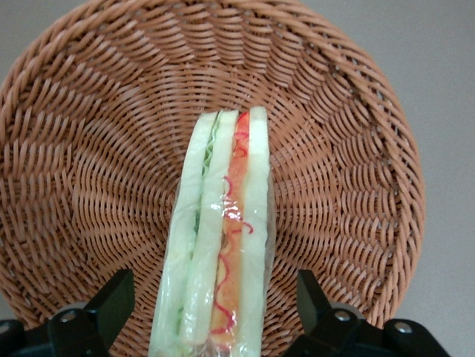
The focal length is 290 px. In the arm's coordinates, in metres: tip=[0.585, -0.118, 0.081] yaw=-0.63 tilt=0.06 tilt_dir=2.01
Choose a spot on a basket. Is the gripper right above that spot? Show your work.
Basket: pixel (105, 97)
Going straight down, the gripper lands at: (218, 274)
Gap right in the picture ≈ -0.089 m
Gap up in the picture ≈ 0.108 m
Picture right, in the arm's axes = (cos(yaw), sin(yaw)) = (cos(-0.63), sin(-0.63)) = (0.808, -0.589)
Picture up, in the arm's axes = (-sin(yaw), cos(yaw)) = (0.589, 0.808)
Move = gap right × picture right + gap up × picture up = -0.089 × (0.808, -0.589) + 0.108 × (0.589, 0.808) = (-0.008, 0.140) m
Target = tip + move = (0.585, -0.118) + (-0.008, 0.140) = (0.577, 0.022) m
Distance to move = √((-0.008)² + 0.140²) = 0.140 m
Lined up (within 0.02 m)? 0.140 ≥ 0.02, so no
